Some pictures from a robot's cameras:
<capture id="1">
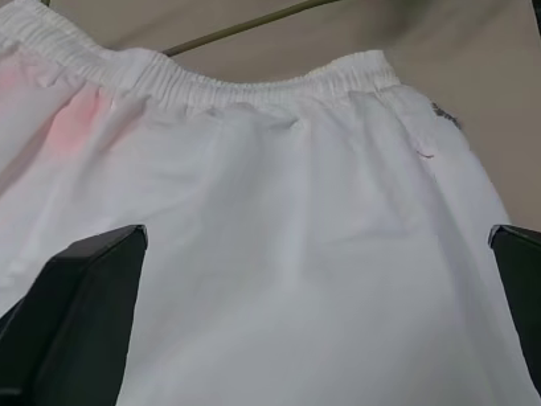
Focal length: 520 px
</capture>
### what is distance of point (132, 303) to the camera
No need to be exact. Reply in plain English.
I'd say 4 inches.

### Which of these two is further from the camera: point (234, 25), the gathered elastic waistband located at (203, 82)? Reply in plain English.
My answer is point (234, 25).

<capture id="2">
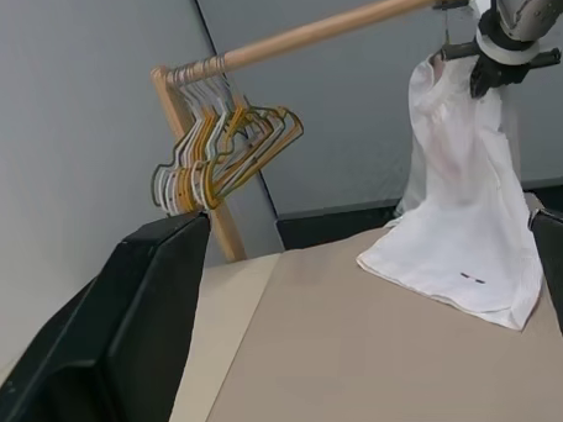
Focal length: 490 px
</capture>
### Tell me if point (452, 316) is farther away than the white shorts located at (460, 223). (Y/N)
N.

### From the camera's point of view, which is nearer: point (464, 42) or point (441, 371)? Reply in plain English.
Point (441, 371) is nearer.

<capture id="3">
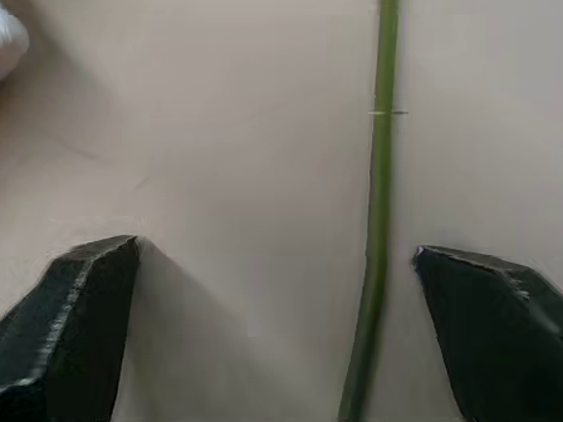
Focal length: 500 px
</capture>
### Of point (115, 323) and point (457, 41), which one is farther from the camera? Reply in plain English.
Point (457, 41) is further away.

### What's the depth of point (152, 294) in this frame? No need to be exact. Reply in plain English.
About 4 inches.

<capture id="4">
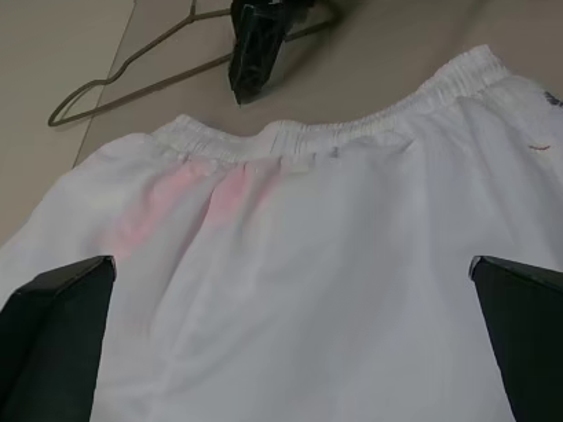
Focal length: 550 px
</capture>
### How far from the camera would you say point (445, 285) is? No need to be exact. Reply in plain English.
The depth is 9 inches.

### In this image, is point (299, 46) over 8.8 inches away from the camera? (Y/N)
Y.

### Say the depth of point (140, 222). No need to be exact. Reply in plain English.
Roughly 13 inches from the viewpoint.

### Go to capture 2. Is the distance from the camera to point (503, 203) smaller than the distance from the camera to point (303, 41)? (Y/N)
Y.

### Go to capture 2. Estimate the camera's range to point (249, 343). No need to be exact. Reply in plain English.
Roughly 23 inches from the viewpoint.

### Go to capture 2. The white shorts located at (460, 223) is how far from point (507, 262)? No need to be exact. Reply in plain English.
They're about 4 inches apart.

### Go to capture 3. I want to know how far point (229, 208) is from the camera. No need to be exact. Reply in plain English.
Point (229, 208) sits about 4 inches away.

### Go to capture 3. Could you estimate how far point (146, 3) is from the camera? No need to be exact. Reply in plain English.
About 4 inches from the camera.

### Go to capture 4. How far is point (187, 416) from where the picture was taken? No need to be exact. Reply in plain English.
Looks like 9 inches.

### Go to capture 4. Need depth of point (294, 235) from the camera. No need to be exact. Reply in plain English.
Close to 11 inches.

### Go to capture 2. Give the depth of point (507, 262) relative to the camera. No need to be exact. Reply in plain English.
I'd estimate 21 inches.

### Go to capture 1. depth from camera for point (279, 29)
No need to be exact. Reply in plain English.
12 inches.

